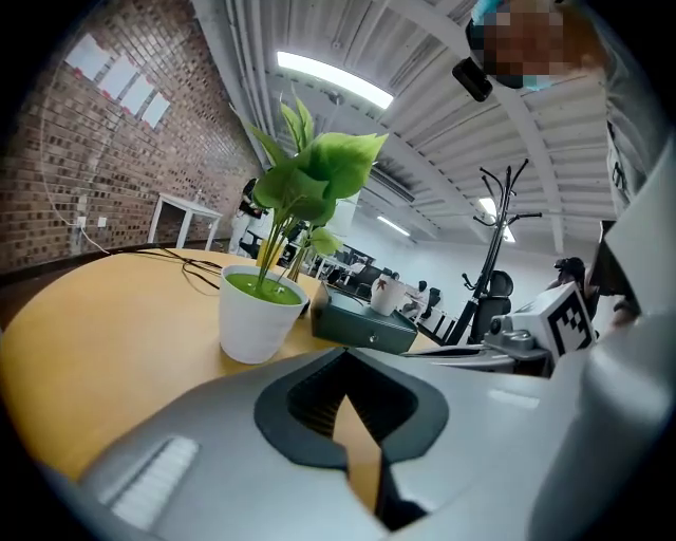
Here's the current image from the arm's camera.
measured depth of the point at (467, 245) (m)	3.61
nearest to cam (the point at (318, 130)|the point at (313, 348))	point at (313, 348)
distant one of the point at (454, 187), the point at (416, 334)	point at (454, 187)
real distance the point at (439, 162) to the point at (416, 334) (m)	3.03
